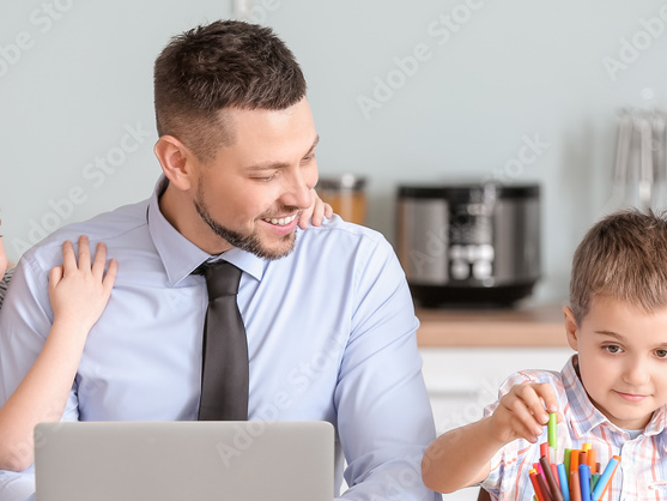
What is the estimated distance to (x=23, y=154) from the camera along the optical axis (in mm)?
3028

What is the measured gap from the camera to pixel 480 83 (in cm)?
304

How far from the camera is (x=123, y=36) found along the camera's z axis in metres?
3.00

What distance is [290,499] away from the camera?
119 cm

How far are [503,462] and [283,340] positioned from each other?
37 centimetres

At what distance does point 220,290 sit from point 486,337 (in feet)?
3.37

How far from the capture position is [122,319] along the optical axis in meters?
1.66

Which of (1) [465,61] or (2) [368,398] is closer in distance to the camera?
(2) [368,398]

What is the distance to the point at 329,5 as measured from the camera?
3.02 metres

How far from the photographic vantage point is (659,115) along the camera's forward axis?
3.00 m

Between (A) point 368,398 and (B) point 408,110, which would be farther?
(B) point 408,110

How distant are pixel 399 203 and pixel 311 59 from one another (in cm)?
45

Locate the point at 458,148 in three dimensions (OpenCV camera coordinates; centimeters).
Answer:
(32, -26, 306)

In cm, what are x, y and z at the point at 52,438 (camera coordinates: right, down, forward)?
(-27, 18, 116)

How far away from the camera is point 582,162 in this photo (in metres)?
3.07

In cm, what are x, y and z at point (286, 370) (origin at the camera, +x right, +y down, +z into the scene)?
(-6, 17, 167)

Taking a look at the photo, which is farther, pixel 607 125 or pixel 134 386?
pixel 607 125

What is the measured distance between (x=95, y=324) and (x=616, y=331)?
0.70m

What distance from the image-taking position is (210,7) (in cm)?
300

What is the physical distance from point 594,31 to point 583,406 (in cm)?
174

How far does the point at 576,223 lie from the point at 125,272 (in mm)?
1692
